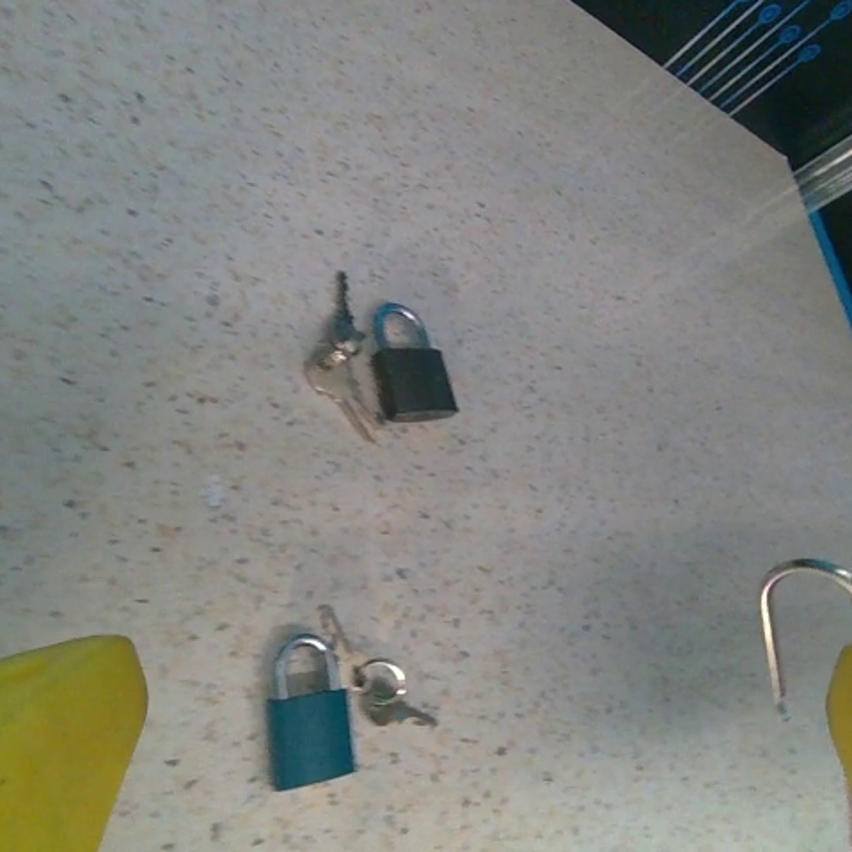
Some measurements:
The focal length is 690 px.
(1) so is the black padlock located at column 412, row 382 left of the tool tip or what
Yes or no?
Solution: Yes
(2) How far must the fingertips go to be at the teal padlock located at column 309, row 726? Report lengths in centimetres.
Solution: 13.0 centimetres
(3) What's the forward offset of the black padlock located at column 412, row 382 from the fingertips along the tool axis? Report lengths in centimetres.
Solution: 18.4 centimetres
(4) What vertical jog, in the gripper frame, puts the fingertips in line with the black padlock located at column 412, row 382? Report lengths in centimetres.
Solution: Down by 3.7 centimetres
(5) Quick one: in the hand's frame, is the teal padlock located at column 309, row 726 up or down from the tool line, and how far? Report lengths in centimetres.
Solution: Down by 9.7 centimetres
